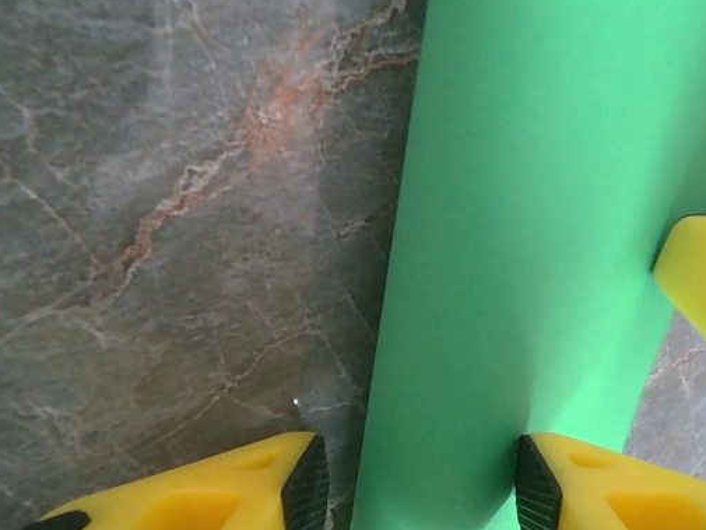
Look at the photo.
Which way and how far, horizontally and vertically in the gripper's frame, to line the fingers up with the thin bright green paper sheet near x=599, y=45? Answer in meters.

0.024 m to the right, 0.065 m up

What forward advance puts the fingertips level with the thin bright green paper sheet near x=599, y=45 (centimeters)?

around 1.2 cm

